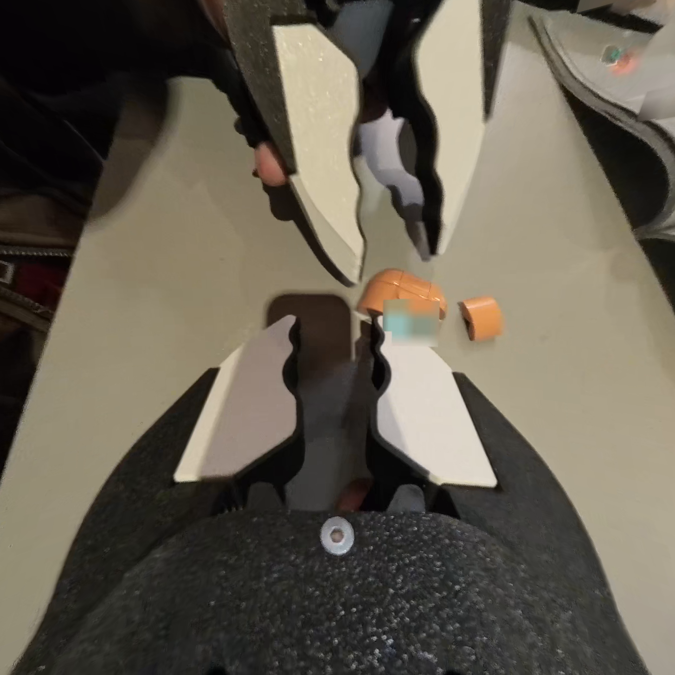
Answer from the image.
**Question:** Estimate the distance from the camera to the counter near x=182, y=292. No need to be exact. Spell it out.
**Answer:** Sixteen centimetres

**Question:** Based on this photo, what's the distance between pixel x=648, y=557 and the counter near x=182, y=292? No need to be exact. Spell it out.
**Answer:** Twenty-seven centimetres

**Question:** does the camera sit more than 30 centimetres from pixel x=117, y=386
**Answer:** Nope

**Question:** In three-dimensional space, how far apart are pixel x=66, y=395 and pixel x=117, y=386? No need to be exact. Spell it out.
**Answer:** Three centimetres

**Question:** Distance of pixel x=461, y=501 relative to pixel x=260, y=207? No need to be exact. Spell it out.
**Answer:** Eighteen centimetres

